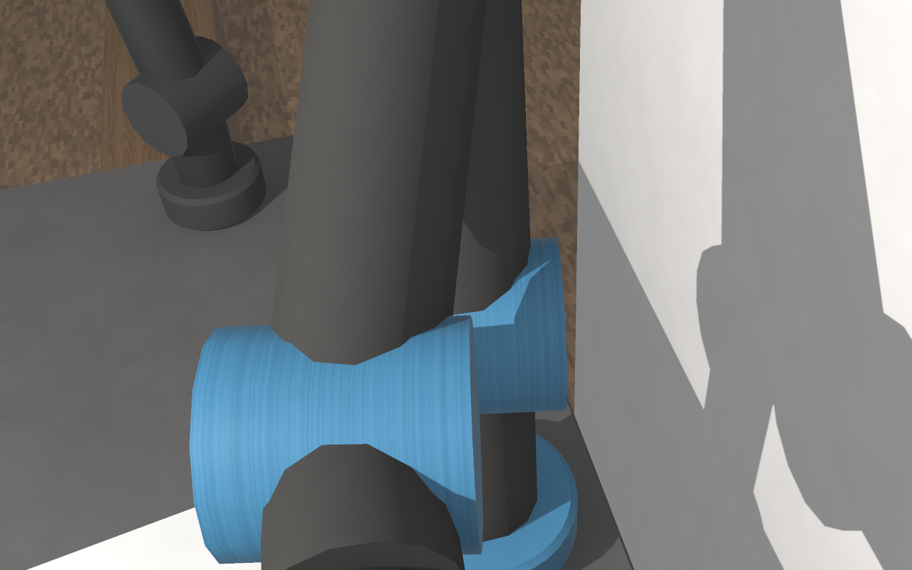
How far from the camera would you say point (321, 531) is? The depth is 33.9 centimeters.
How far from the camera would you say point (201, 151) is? The depth is 86.5 centimeters.
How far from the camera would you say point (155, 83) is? The depth is 81.2 centimeters.
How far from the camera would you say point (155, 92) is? The depth is 80.8 centimeters.
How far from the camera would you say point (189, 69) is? The depth is 82.2 centimeters.
